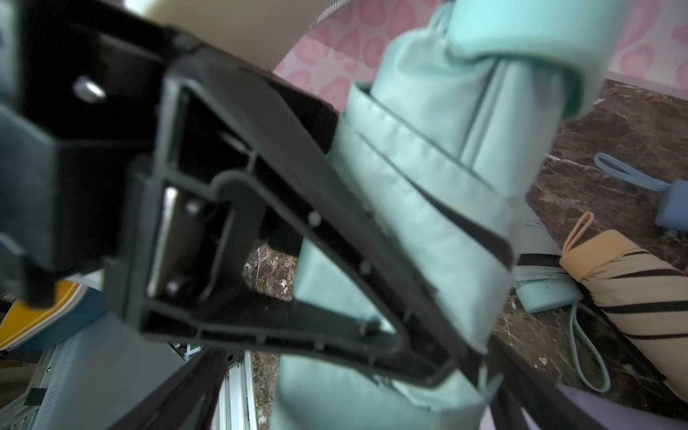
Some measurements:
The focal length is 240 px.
<question>please estimate depth for the spot at (472, 76)
Reply in plain English.</question>
<answer>The distance between the lens and the spot at (472, 76) is 5.5 centimetres.</answer>
<question>Can you see whether the spot at (402, 134) or the spot at (280, 56) is farther from the camera? Reply in plain English.</question>
<answer>Given the spot at (402, 134) and the spot at (280, 56), the farther one from the lens is the spot at (280, 56).</answer>
<question>I'd like the distance from the camera to the spot at (391, 104). Reply in plain English.</question>
<answer>Along the camera's viewing axis, the spot at (391, 104) is 6.1 centimetres out.</answer>
<question>The spot at (510, 371): more than 20 centimetres from the lens or not?</question>
<answer>no</answer>
<question>I want to know how far the spot at (569, 298) is from the camera. Reply in plain English.</question>
<answer>The distance from the camera to the spot at (569, 298) is 24.3 centimetres.</answer>
<question>Calculate the distance from the spot at (569, 298) to the spot at (402, 134). Reply in plain English.</question>
<answer>The vector from the spot at (569, 298) to the spot at (402, 134) has a length of 29.9 centimetres.</answer>
